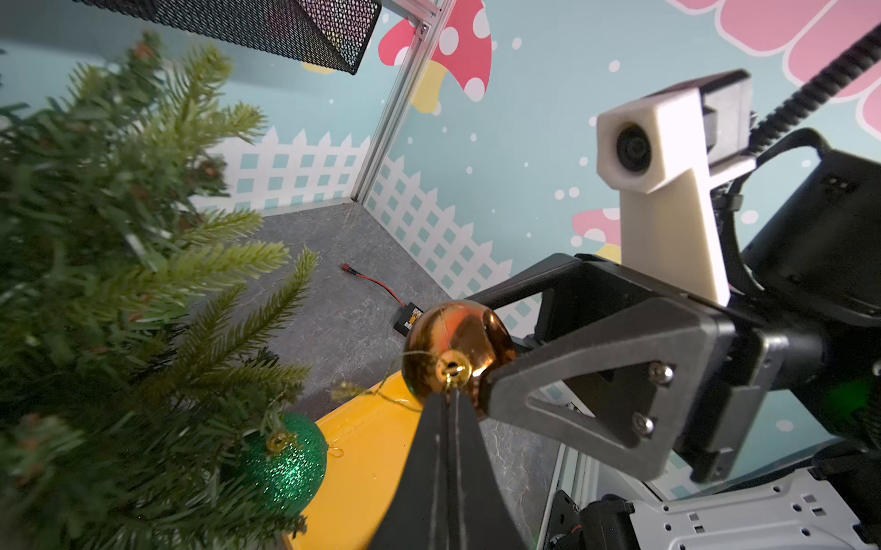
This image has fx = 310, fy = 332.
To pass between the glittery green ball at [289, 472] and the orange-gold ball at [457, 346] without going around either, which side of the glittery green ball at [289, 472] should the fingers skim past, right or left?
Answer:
Right
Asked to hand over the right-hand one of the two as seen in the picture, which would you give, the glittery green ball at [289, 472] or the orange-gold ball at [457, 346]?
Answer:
The orange-gold ball
